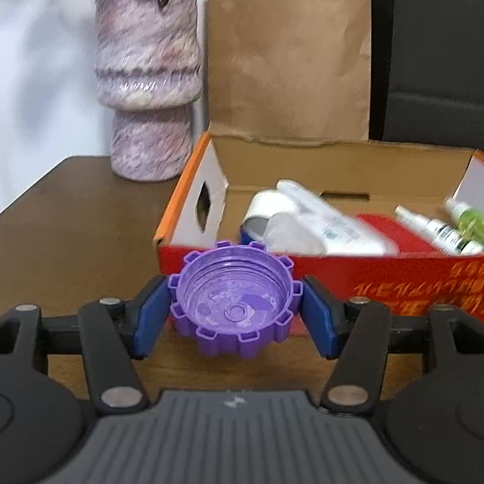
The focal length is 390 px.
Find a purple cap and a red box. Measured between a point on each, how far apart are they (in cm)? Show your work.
Purple cap: at (232, 297), depth ~ 15.0 cm
Red box: at (394, 279), depth ~ 21.9 cm
Difference across the image ~ 9.9 cm
Depth difference = 21.9 - 15.0 = 6.9 cm
Straight-line distance = sqrt(difference across the image**2 + depth difference**2) = sqrt(9.9**2 + 6.9**2) = 12.1 cm
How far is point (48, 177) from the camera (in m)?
0.490
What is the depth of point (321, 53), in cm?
43.9
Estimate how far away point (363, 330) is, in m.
0.088
